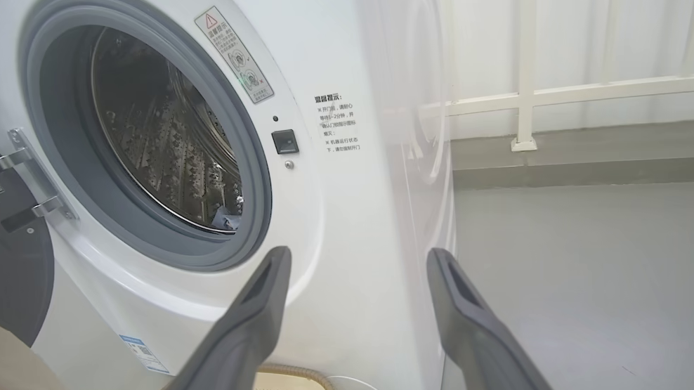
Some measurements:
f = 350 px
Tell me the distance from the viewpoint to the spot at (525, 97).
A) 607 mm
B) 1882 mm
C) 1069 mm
C)

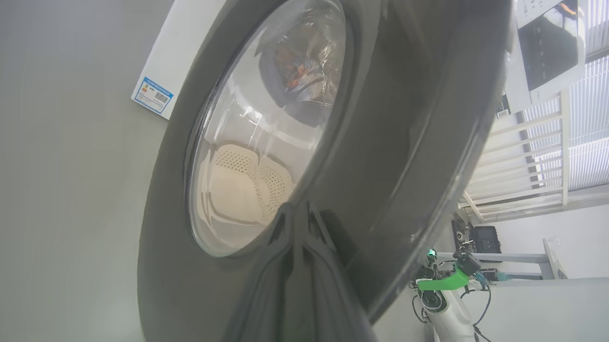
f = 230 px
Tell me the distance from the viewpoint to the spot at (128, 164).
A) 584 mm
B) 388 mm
A)

